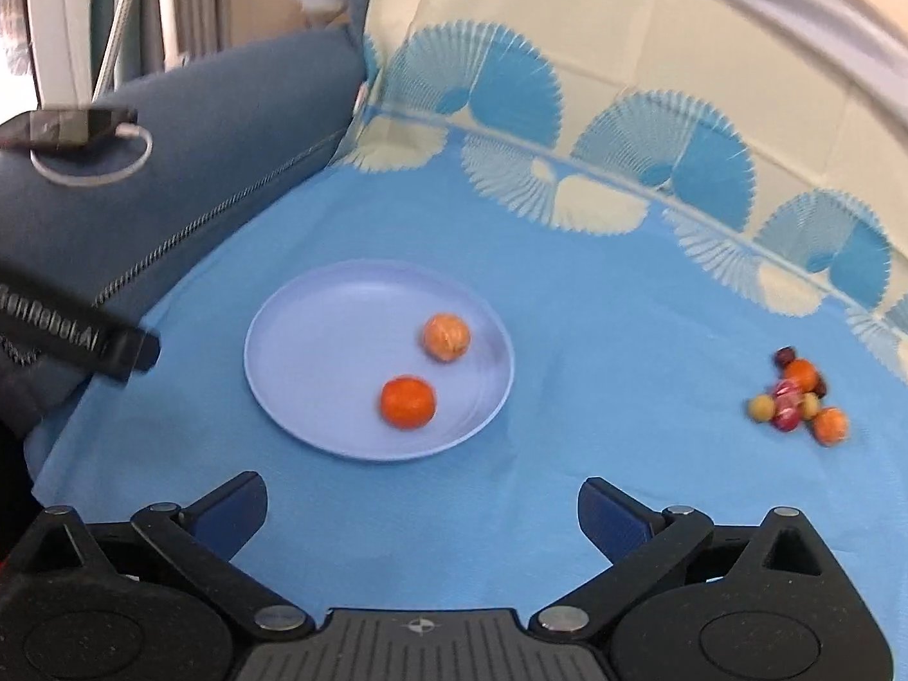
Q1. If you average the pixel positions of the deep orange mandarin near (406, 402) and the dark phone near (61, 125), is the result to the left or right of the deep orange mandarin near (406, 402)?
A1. left

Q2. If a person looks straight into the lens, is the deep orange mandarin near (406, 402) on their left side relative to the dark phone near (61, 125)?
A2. yes

